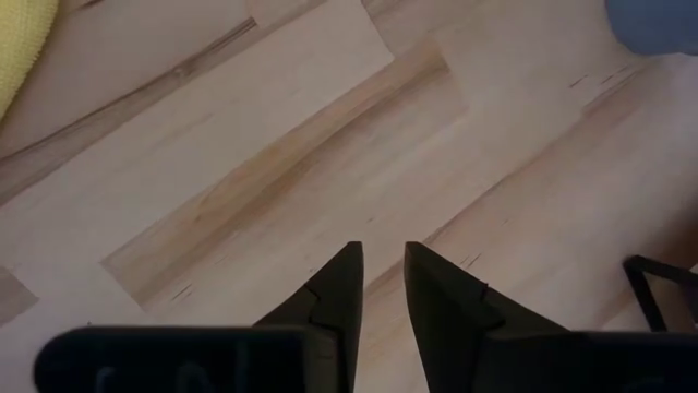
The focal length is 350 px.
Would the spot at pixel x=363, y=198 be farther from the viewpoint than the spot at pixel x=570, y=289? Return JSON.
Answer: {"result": false}
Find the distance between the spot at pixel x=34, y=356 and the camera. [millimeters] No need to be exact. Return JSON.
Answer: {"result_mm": 155}
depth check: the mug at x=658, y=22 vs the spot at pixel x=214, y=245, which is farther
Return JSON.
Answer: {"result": "mug at x=658, y=22"}
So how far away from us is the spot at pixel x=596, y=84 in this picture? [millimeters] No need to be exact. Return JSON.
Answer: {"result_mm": 221}
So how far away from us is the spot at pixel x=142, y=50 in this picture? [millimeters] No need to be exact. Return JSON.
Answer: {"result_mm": 153}
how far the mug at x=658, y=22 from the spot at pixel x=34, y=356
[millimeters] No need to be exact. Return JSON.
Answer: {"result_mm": 366}
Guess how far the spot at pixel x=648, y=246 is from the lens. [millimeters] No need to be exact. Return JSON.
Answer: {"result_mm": 249}
